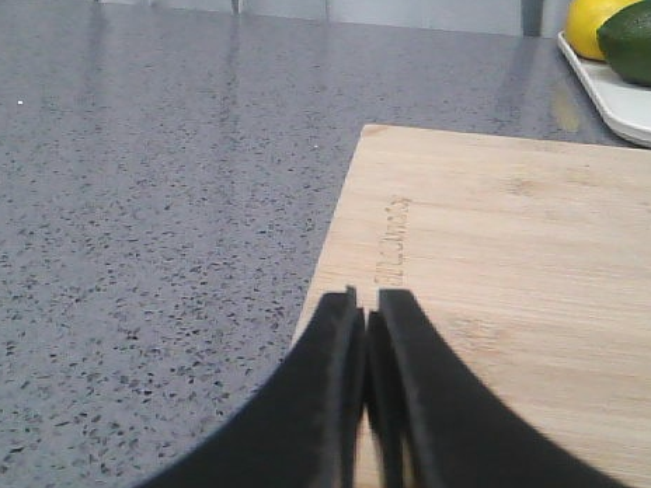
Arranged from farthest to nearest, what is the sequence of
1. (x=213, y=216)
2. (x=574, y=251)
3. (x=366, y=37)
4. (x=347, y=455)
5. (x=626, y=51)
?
(x=366, y=37), (x=626, y=51), (x=213, y=216), (x=574, y=251), (x=347, y=455)

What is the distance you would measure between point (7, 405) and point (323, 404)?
0.160 m

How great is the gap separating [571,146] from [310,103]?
17.5cm

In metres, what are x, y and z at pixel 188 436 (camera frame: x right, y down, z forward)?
(-0.038, 0.053, 0.202)

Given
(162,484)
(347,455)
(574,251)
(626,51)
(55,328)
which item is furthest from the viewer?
(626,51)

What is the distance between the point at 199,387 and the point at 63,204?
14.2cm

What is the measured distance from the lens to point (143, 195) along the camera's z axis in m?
0.327

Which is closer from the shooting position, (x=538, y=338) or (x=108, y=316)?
(x=538, y=338)

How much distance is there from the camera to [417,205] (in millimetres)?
291

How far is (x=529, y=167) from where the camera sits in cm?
33.0

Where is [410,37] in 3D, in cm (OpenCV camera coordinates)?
(7.8, -19.1, 61.7)

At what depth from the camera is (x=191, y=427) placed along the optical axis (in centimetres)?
20.5

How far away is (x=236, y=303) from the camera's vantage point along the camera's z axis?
25.6 centimetres

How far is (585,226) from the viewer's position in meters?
0.281

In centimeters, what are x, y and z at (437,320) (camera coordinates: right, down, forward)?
(3.6, 2.5, 22.3)

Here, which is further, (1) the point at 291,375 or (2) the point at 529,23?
(2) the point at 529,23

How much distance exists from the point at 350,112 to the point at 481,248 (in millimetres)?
199

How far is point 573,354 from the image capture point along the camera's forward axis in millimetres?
211

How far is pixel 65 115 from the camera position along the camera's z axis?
413mm

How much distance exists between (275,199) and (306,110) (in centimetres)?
12.8

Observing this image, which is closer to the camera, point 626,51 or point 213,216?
point 213,216

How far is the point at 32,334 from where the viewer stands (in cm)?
24.0

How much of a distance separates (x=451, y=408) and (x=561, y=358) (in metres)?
0.141
